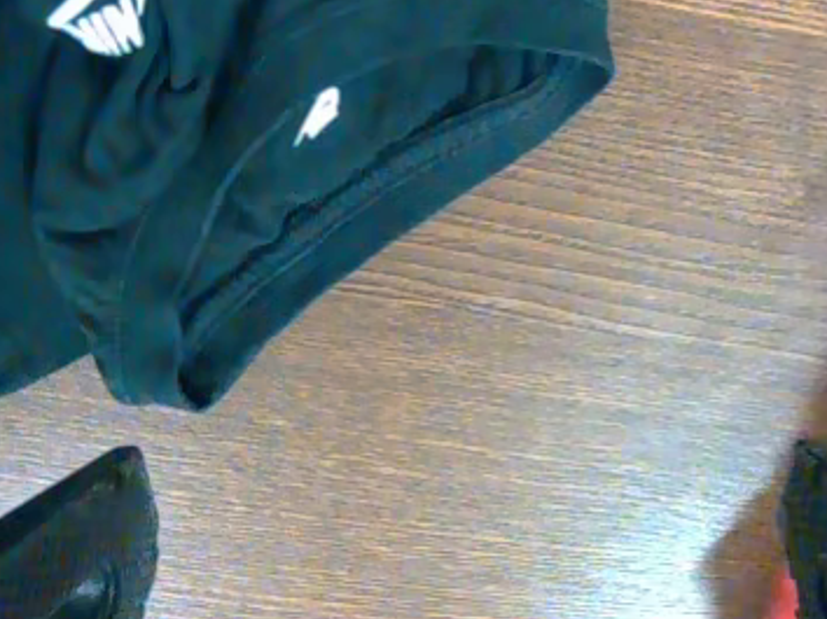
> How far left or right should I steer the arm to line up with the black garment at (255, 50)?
Left by 5.8 centimeters
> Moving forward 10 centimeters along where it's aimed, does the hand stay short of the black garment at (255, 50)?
Yes
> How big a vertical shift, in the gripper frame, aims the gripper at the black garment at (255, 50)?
Up by 2.3 centimeters
